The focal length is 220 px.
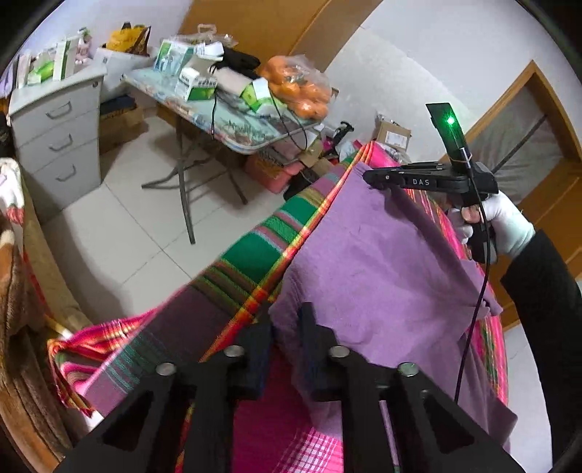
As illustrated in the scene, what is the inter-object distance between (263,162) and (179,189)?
0.494 metres

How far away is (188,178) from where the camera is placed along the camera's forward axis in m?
1.058

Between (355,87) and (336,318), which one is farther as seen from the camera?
(355,87)

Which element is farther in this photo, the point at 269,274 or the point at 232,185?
the point at 232,185

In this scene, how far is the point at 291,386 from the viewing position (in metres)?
0.115

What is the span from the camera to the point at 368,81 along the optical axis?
1062 mm

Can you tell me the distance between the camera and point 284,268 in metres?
0.163

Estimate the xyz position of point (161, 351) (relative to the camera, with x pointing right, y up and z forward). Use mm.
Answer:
(-67, -53, 94)

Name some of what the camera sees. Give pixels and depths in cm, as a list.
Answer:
- purple garment (382, 273): 19.7 cm

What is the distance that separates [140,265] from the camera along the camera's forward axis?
727mm

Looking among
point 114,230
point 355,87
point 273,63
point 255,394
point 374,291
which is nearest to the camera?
point 255,394

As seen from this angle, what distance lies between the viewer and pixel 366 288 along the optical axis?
0.584ft

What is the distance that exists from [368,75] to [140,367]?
161.4 cm

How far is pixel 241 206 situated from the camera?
1.140 meters

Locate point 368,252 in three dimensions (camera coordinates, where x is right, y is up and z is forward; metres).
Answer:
(0.075, -0.002, 0.205)

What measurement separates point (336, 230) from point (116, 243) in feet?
2.957

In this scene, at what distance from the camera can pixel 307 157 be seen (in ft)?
4.188

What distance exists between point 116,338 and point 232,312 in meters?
0.126
